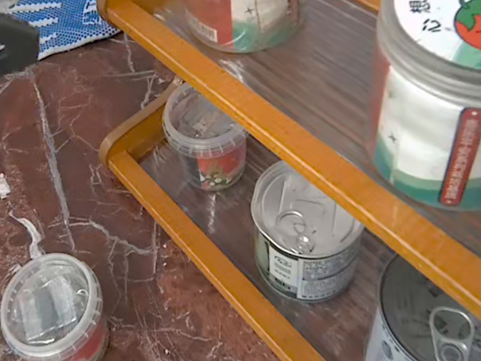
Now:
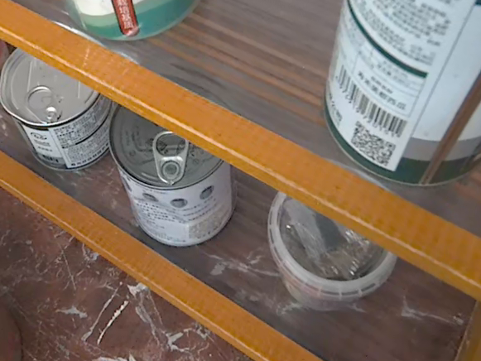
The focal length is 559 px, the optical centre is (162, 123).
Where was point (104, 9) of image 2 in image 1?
[432, 175]
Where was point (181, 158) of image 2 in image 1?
[465, 346]
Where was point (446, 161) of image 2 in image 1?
out of view
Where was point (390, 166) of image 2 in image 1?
out of view
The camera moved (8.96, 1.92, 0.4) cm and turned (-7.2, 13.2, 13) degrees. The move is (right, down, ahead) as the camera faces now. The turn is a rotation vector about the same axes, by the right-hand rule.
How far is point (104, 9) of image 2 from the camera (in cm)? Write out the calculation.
Match in image 1: (432, 175)
Lens distortion: small, but non-square pixels can throw off triangulation
Depth ≈ 27.7 cm
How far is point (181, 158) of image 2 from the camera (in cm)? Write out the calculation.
Match in image 1: (465, 346)
Lens distortion: small, but non-square pixels can throw off triangulation
Depth ≈ 32.1 cm
